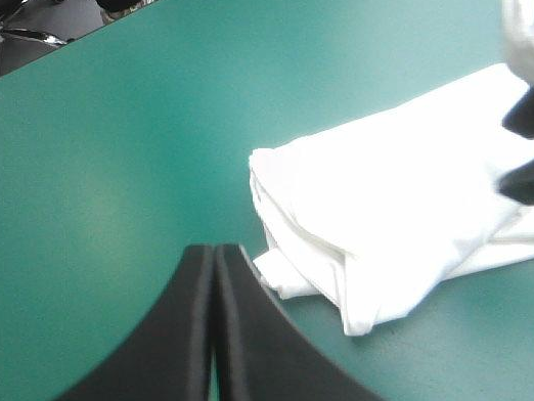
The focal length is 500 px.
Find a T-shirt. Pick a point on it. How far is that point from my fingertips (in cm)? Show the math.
Where the fingertips would meet: pixel (219, 280), depth ≈ 12.0 cm
T-shirt: pixel (391, 215), depth ≈ 44.4 cm
Forward = object depth - fingertip depth = 44.4 - 12.0 = 32.4 cm
Right of the fingertips ≈ 15.4 cm
Down from the fingertips ≈ 2.8 cm
Total distance = √(forward² + right² + down²) = √(32.4² + 15.4² + 2.8²) = 36.0 cm
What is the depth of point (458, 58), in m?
0.492
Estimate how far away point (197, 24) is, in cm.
61.6
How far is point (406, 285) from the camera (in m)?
0.415
